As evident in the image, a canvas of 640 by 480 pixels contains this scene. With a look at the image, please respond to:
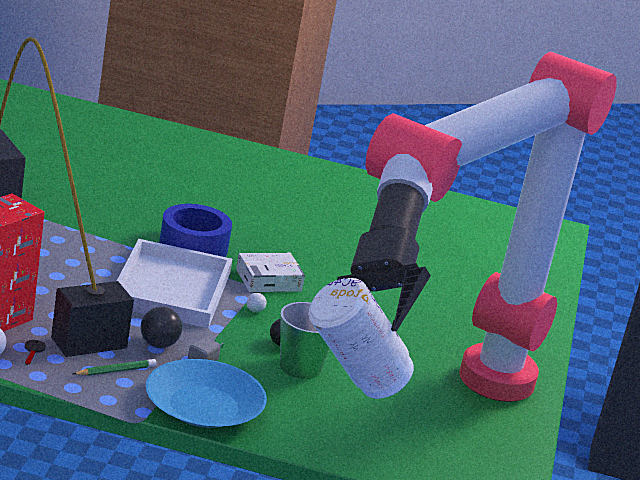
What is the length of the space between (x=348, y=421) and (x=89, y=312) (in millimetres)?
369

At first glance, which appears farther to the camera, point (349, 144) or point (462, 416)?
point (349, 144)

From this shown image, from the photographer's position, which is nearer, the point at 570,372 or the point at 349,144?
the point at 570,372

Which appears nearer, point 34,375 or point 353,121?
point 34,375

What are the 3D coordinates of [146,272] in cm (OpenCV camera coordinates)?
(-25.5, 4.8, 239.2)

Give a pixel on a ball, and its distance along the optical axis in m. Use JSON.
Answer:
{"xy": [256, 302], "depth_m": 2.332}

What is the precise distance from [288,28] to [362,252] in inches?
73.58

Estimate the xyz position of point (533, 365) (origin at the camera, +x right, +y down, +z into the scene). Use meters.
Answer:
(0.299, 0.176, 2.282)

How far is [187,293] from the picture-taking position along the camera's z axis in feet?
7.733

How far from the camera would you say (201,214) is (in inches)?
98.89

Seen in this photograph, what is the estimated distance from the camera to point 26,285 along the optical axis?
7.155ft

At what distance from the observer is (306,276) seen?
8.120 feet

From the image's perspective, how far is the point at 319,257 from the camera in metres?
2.539

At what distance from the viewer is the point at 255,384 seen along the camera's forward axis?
2133 millimetres

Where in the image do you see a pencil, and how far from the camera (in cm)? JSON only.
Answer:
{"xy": [117, 367], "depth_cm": 213.9}

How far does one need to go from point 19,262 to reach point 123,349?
0.601 ft

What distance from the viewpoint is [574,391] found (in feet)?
13.437

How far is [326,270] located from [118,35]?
142.6 centimetres

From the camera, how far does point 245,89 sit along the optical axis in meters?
3.735
